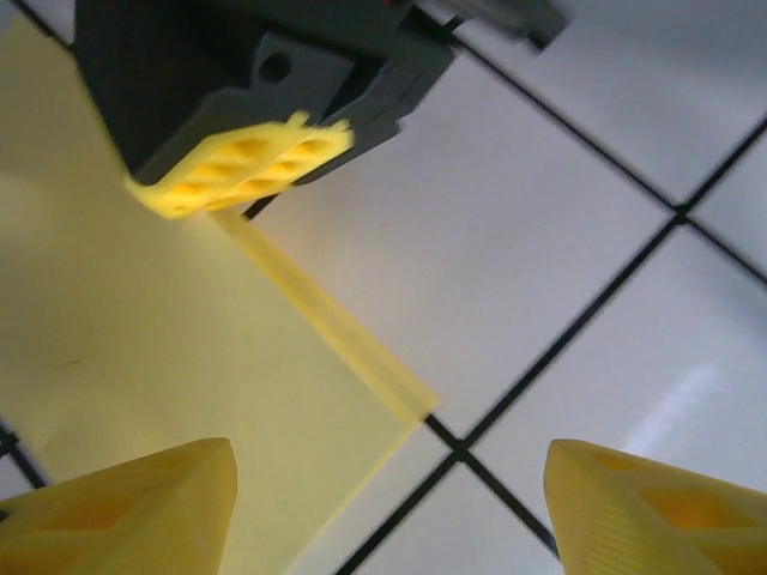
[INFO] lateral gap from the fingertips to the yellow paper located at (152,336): 7.5 cm to the left
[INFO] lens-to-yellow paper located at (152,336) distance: 15.2 cm
